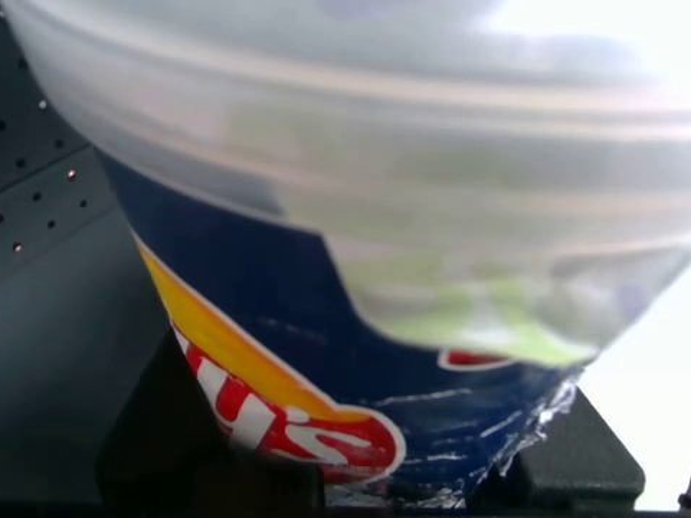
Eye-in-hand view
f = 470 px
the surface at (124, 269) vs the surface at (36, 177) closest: the surface at (36, 177)
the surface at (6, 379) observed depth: 27.8 cm
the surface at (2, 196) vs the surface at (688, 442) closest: the surface at (2, 196)
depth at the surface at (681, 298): 57.2 cm
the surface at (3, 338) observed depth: 27.9 cm
